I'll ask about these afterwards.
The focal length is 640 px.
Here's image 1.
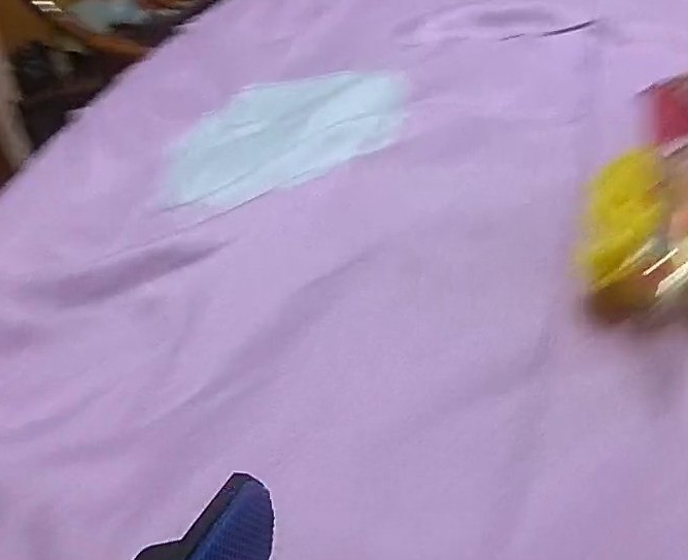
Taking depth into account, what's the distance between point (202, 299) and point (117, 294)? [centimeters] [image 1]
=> Approximately 5.1 centimetres.
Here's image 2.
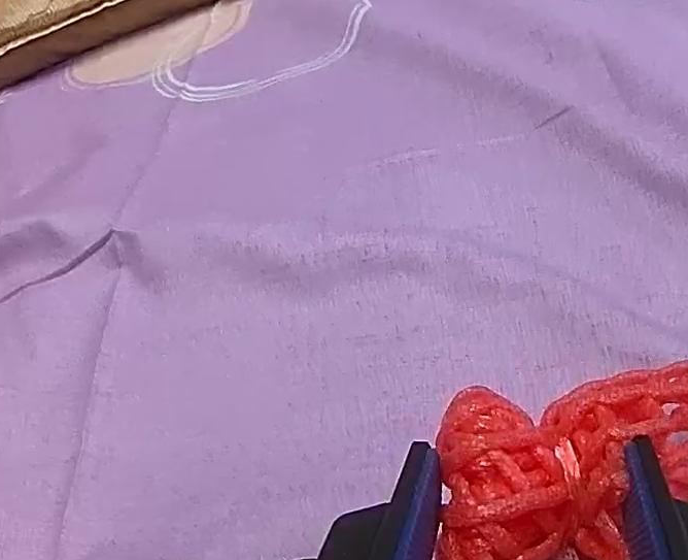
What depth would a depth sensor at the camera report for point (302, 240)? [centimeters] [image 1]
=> Approximately 29.5 centimetres.
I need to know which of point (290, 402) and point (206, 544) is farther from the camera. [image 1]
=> Point (290, 402).
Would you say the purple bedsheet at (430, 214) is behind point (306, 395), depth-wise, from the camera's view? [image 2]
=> Yes.
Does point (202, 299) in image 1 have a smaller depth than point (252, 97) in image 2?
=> Yes.
